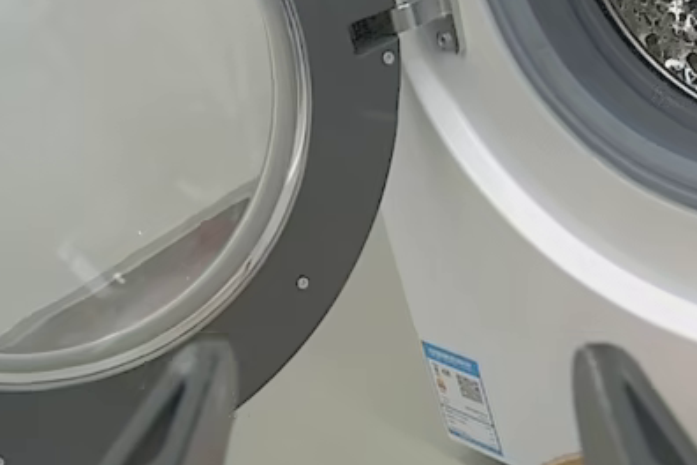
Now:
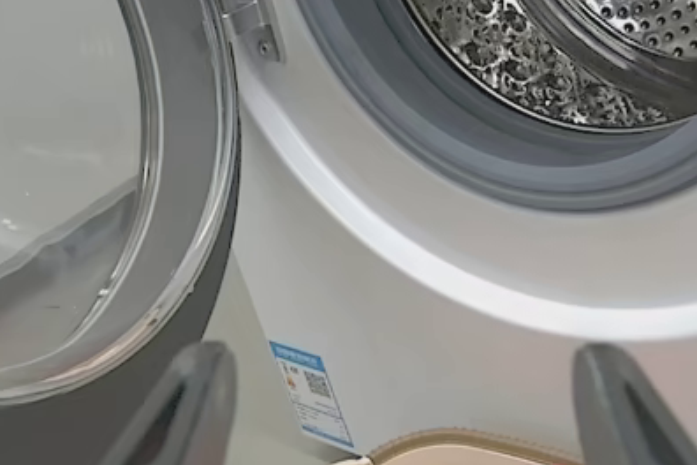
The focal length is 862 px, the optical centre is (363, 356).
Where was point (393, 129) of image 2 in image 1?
[580, 129]
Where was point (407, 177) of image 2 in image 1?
[590, 180]
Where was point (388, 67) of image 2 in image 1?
[579, 62]
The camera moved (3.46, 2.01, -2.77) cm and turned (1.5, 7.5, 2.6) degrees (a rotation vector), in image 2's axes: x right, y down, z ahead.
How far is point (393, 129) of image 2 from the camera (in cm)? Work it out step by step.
Match in image 1: (580, 129)
Lens distortion: small
Without the rotation = (580, 129) rotated by (-1.5, -7.5, -2.6) degrees = (453, 151)
Disparity in x = 453 - 393 = 60 px
Pixels from centre = 453 - 363 = 90 px
Depth = (focal length * move right - pixels from centre * move ahead) / disparity = (862 * 3.46 - 90 * (-2.77)) / 60 = (2982.52 - (-249.3)) / 60 = 3231.82 / 60 = 53.9 cm
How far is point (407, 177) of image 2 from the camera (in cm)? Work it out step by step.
Match in image 1: (590, 180)
Lens distortion: small
Without the rotation = (590, 180) rotated by (-1.5, -7.5, -2.6) degrees = (465, 200)
Disparity in x = 465 - 407 = 58 px
Pixels from centre = 465 - 363 = 102 px
Depth = (focal length * move right - pixels from centre * move ahead) / disparity = (862 * 3.46 - 102 * (-2.77)) / 58 = (2982.52 - (-282.54)) / 58 = 3265.06 / 58 = 56.3 cm
